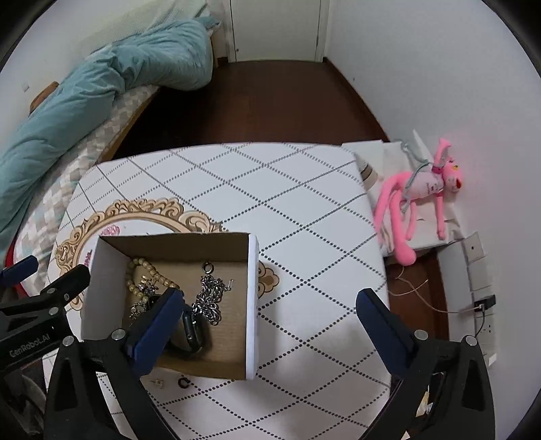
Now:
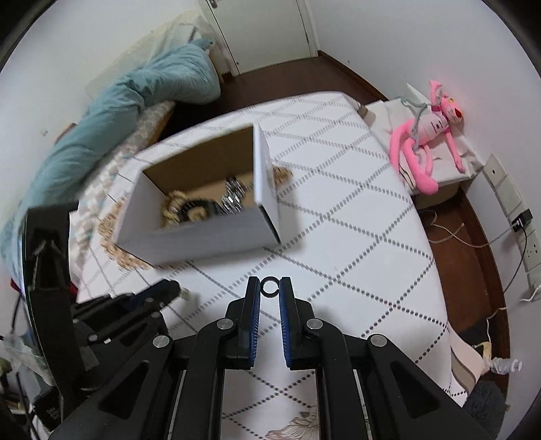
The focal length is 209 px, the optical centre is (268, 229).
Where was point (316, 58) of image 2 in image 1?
[320, 64]
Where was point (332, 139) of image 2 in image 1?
[332, 235]
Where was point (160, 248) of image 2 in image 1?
hidden
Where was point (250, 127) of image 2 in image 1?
[245, 235]
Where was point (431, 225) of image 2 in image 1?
[396, 278]
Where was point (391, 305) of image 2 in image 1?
[343, 418]
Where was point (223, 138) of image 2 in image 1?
[205, 237]
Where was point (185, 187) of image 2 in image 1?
[153, 257]
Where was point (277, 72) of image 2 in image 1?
[275, 70]
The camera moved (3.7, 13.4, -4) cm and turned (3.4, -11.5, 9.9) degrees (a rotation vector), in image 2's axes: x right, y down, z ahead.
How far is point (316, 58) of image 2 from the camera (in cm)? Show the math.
In image 1: (320, 64)
Lens distortion: too large to triangulate
Depth by eye ≈ 156.6 cm
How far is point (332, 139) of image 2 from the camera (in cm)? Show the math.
In image 1: (332, 235)
Lens distortion: too large to triangulate
Depth by eye ≈ 27.1 cm
